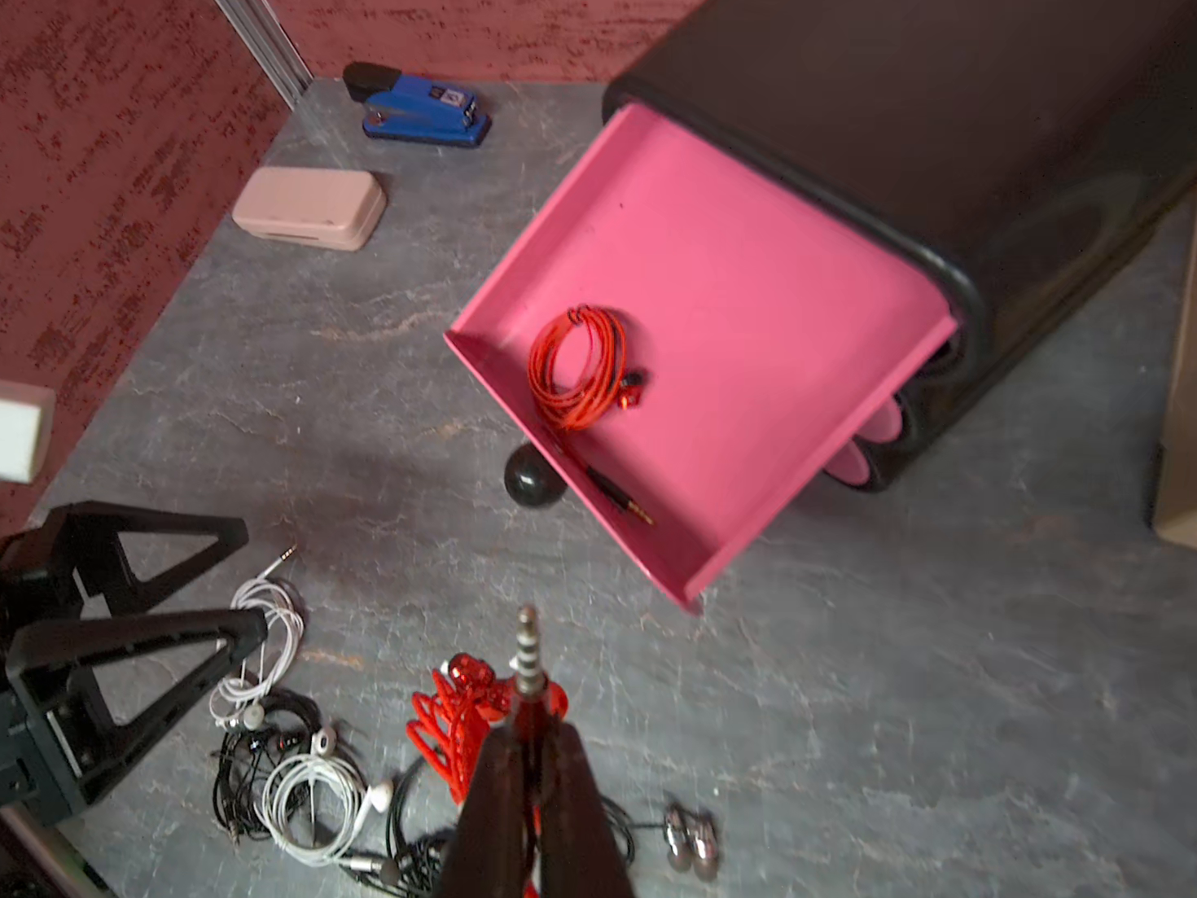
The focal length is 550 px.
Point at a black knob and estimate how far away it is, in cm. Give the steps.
Position in the image: (532, 482)
Edge pixels: (510, 456), (551, 504)
Size in pixels = √((551 − 510)² + (504 − 456)²) = 63 px
True size ≈ 2.7 cm
Depth = focal length × true size / size in pixels = 550 × 2.7 / 63 = 23.6 cm
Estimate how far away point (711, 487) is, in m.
0.234
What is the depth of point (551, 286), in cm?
29.4
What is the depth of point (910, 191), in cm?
18.0
